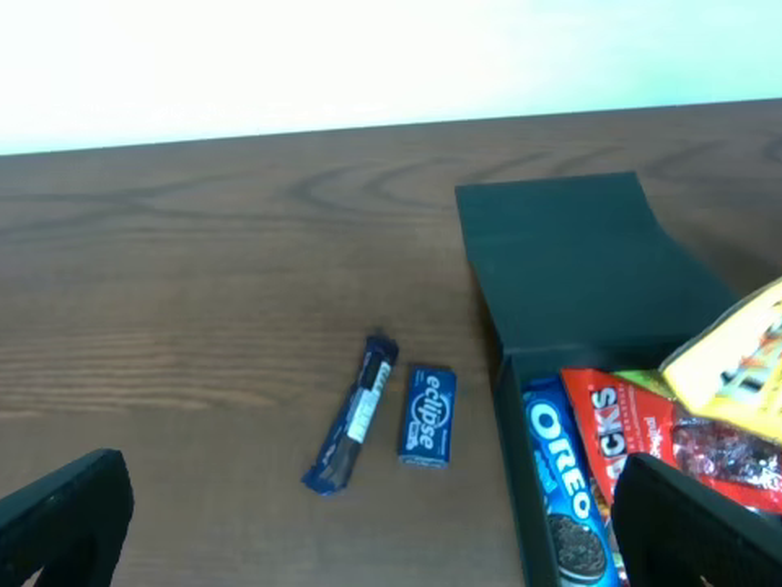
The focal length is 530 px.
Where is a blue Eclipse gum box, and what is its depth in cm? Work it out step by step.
Pixel: (434, 380)
Edge pixels: (423, 464), (435, 367)
Size in the image = sqrt((435 - 423)**2 + (464 - 367)**2) = 98 px
Actual size ~ 8.2 cm
Depth = focal length * actual size / size in the image = 530 * 8.2 / 98 = 44.3 cm
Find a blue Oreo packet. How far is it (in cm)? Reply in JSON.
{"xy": [585, 564], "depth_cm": 35.1}
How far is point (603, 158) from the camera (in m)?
0.598
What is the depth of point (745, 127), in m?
0.608
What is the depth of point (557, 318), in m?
0.422
